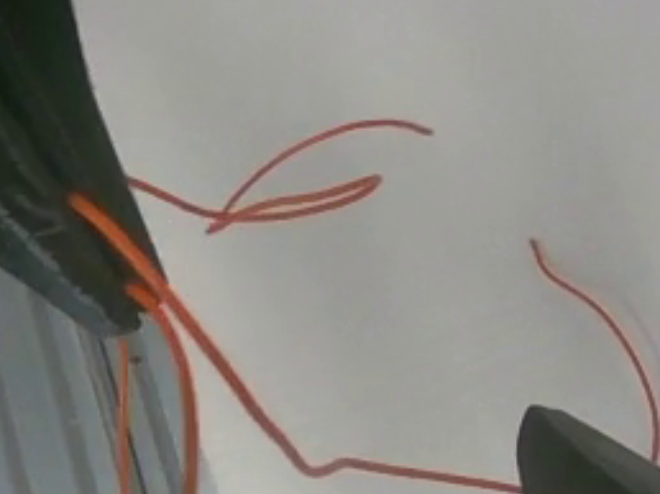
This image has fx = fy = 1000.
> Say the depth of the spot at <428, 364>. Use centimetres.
37.9 centimetres
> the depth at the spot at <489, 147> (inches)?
15.7 inches
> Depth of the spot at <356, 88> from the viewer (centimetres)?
42.2 centimetres
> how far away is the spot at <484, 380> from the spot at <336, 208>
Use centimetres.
9.2 centimetres
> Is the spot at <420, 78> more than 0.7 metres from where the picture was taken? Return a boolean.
false
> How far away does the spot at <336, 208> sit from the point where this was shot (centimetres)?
40.8 centimetres
